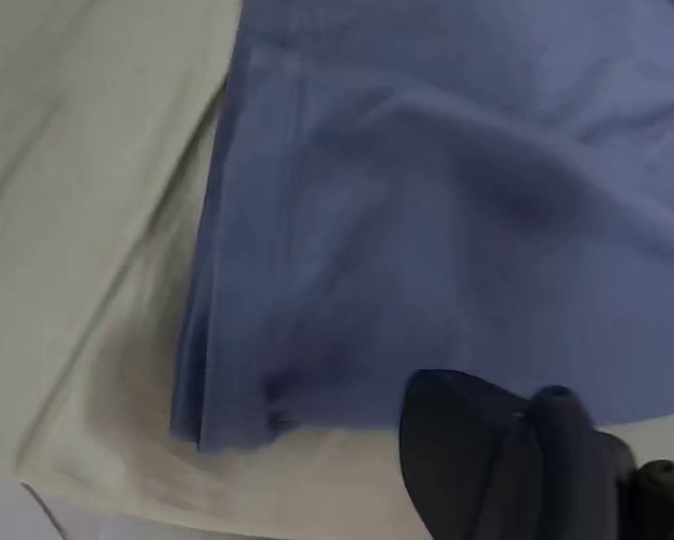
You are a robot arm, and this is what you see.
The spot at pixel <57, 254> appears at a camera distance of 127 mm.
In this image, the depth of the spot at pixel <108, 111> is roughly 142 mm.
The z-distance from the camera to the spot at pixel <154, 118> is 147 mm.
